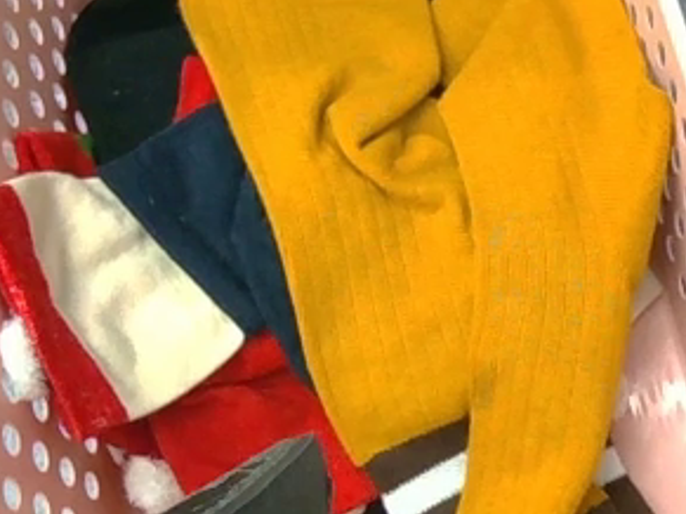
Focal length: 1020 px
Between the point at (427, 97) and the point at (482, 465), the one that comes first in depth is the point at (482, 465).
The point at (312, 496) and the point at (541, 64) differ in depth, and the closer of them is the point at (312, 496).
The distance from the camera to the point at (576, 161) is 0.323 m.
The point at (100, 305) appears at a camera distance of 0.320 m.
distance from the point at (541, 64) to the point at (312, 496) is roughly 0.232 m
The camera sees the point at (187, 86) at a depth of 0.368 m.
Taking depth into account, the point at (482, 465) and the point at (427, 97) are 0.129 m apart.
